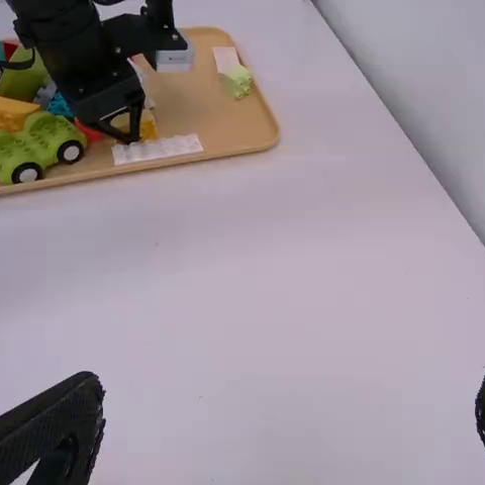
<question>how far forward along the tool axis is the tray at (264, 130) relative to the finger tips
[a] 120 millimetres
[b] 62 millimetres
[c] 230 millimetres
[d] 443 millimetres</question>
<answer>[d]</answer>
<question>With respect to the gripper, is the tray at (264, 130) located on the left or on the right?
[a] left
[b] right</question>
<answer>[a]</answer>
